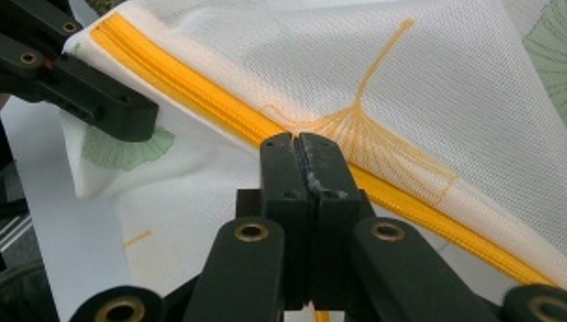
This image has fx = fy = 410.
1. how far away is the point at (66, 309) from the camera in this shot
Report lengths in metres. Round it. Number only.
0.22
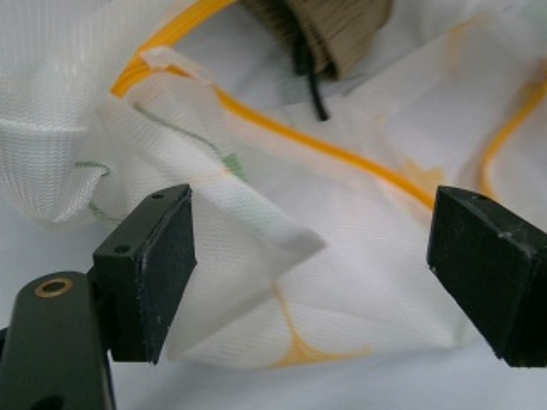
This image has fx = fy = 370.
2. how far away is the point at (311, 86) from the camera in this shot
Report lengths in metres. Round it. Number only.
0.21
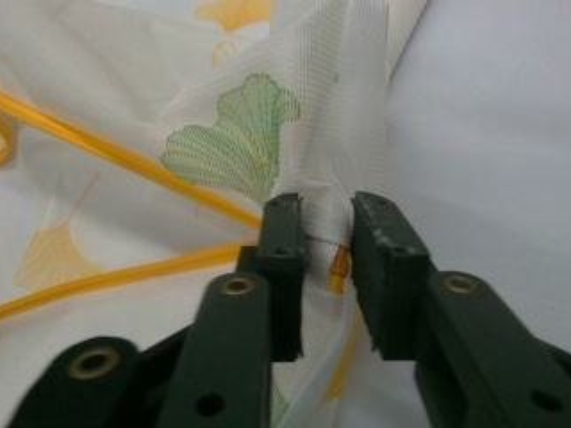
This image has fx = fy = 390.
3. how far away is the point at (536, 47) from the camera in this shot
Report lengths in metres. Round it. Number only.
0.15
